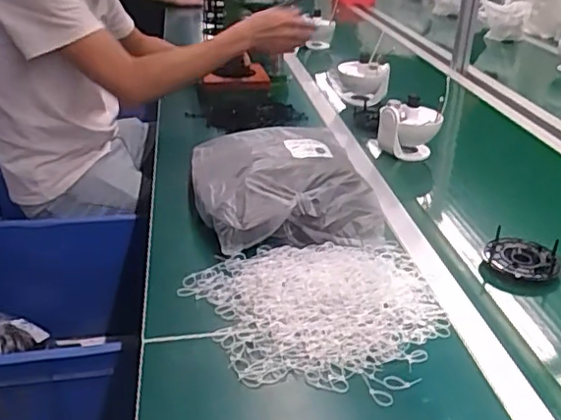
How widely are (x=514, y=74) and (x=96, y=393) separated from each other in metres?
1.979

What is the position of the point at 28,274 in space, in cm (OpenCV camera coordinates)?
(-50.5, 13.0, 123.6)

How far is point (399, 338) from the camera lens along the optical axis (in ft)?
2.132

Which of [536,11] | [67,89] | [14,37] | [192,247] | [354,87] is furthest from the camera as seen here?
[536,11]

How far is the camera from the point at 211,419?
55.9 centimetres

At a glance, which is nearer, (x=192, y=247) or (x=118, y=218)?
(x=192, y=247)

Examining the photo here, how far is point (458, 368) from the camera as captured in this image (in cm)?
61.7

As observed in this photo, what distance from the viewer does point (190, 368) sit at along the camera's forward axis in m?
0.621

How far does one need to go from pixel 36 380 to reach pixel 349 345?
514 mm

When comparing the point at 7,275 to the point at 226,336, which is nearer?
the point at 226,336

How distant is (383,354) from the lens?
2.066 ft

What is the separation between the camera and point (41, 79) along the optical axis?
1222mm

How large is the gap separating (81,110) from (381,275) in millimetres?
872

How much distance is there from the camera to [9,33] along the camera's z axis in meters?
1.133

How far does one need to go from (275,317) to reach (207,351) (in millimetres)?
84

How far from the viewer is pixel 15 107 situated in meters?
1.254

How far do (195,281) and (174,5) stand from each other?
6.526ft

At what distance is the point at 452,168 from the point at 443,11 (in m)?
1.181

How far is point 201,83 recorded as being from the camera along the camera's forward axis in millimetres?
1325

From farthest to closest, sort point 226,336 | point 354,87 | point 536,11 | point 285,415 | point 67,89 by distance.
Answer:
point 536,11
point 354,87
point 67,89
point 226,336
point 285,415

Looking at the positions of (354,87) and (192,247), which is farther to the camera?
(354,87)

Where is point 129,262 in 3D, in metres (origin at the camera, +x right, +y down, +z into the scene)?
(-0.311, 0.108, 1.254)

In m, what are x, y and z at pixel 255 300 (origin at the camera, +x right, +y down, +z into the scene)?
(-0.028, 0.106, 0.697)
